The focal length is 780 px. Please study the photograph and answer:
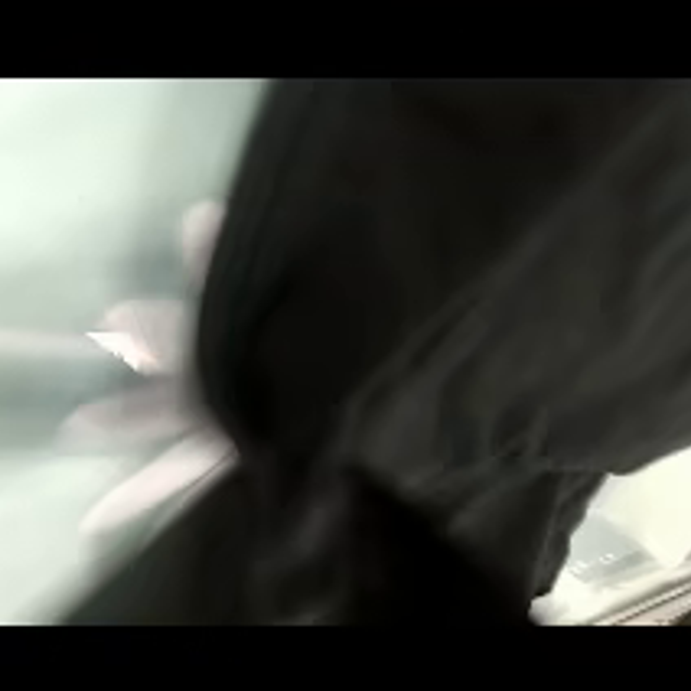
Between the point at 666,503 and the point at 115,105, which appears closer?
the point at 115,105

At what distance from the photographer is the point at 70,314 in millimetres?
135

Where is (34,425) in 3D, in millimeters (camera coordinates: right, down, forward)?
(-58, 15, 145)

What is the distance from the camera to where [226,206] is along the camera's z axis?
142 millimetres

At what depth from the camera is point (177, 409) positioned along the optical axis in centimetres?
16.5

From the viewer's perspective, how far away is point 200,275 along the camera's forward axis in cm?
14.8

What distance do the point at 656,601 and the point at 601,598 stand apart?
134 millimetres

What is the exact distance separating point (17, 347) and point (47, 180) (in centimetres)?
3.1

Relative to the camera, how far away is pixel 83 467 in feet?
0.521

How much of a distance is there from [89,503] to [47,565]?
0.73 inches

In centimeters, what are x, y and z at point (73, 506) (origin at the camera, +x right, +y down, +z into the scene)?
(-5.8, 3.4, 16.4)

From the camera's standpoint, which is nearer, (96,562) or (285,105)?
(285,105)

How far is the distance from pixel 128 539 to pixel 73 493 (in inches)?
0.99

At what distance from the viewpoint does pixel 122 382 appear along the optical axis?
0.497 ft

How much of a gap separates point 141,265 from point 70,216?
0.017 meters

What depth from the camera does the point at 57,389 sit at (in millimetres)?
143

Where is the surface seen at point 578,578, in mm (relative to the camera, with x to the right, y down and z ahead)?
(130, 130, 438)

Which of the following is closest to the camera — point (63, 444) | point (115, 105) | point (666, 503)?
point (115, 105)

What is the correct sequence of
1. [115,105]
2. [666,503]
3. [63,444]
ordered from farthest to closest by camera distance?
1. [666,503]
2. [63,444]
3. [115,105]

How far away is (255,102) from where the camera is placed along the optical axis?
132mm

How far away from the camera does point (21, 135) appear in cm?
11.3

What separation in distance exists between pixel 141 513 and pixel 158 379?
0.040 metres

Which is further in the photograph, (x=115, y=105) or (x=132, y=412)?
(x=132, y=412)
